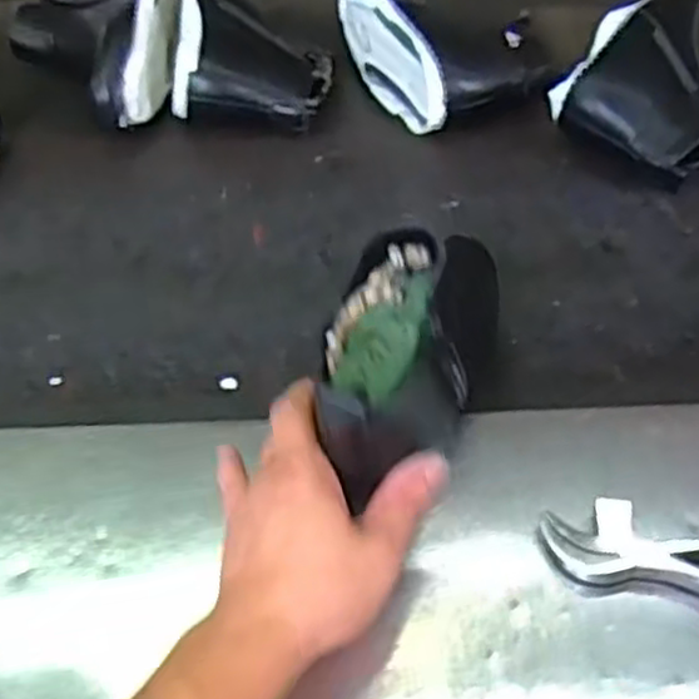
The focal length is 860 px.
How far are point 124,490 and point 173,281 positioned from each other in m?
0.23

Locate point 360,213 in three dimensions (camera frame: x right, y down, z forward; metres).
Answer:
(0.009, -0.109, 0.723)

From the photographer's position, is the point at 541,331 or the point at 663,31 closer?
the point at 541,331

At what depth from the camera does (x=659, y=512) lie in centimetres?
46.0

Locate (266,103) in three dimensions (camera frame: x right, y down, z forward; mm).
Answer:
(-72, -213, 790)

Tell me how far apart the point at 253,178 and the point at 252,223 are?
0.06 metres

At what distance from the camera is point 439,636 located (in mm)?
427

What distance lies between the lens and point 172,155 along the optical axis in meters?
0.78

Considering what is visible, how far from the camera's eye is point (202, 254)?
0.69 meters

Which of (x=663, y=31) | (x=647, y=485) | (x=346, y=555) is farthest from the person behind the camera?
(x=663, y=31)

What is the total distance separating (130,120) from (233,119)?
9.3 cm

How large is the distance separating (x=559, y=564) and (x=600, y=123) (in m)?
0.44

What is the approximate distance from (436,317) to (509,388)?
180 millimetres

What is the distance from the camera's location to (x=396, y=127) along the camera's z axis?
82.6 centimetres

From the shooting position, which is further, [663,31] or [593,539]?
[663,31]

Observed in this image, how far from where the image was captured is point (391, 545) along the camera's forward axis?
392mm

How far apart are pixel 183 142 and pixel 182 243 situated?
0.14 meters

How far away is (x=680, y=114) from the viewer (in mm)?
723

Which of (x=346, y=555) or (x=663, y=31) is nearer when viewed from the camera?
(x=346, y=555)

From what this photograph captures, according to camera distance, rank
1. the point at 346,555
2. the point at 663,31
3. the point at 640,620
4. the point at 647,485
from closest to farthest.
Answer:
the point at 346,555
the point at 640,620
the point at 647,485
the point at 663,31

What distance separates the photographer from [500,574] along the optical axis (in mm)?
445

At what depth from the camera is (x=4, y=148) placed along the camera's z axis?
815 mm

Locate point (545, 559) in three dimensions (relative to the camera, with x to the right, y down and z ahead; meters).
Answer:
(0.104, 0.111, 0.445)
